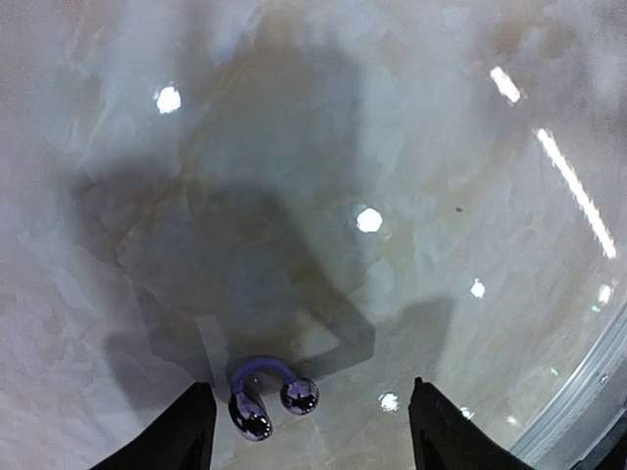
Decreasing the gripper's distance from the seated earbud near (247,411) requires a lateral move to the left.
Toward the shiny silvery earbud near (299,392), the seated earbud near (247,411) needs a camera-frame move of 0.016m to the right, 0.004m up and 0.008m forward.
